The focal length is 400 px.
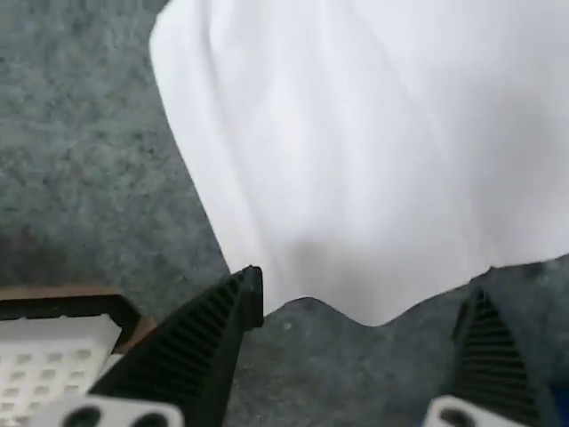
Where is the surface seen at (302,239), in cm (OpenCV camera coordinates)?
(0.4, 1.0, 14.9)

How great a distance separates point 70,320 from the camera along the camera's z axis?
0.502 feet

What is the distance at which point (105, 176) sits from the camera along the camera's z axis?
0.448 feet

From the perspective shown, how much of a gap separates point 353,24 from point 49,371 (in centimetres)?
15.9

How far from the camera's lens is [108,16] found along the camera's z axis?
0.387 feet

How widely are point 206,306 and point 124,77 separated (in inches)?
2.94

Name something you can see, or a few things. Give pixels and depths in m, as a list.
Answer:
- white shirt [373, 133]: 0.135 m

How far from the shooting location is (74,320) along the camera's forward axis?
0.153 metres

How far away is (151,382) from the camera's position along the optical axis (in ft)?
0.272

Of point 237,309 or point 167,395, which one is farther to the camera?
point 237,309

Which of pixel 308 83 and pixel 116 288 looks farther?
pixel 116 288

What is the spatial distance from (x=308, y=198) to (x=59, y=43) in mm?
91

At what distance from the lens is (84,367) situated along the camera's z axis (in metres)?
0.147

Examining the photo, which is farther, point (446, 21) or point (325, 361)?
point (325, 361)

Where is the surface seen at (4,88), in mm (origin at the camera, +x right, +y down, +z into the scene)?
(-90, -39, 124)

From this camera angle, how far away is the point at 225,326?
104mm

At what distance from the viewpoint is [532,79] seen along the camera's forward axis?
0.131m

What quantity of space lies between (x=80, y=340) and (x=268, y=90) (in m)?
0.110
